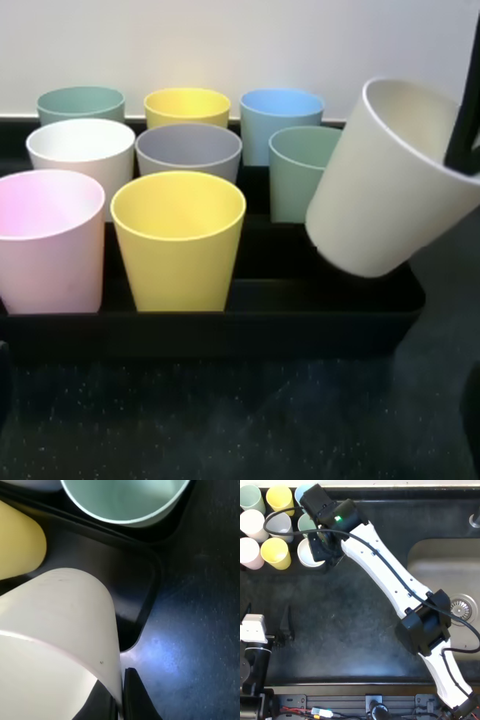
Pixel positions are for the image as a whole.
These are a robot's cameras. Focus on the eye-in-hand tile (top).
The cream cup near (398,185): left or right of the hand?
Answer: Hmm, right.
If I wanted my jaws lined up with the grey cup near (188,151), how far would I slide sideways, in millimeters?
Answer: Should be 36mm left.
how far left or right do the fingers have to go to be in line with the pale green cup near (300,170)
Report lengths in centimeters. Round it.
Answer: For the pale green cup near (300,170): 4cm right.
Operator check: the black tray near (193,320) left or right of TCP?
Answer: Going by the photo, left.
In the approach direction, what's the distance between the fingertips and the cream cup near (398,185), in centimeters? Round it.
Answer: That'd be 12cm.
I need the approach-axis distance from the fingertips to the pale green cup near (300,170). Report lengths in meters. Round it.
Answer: Around 0.23m to go.
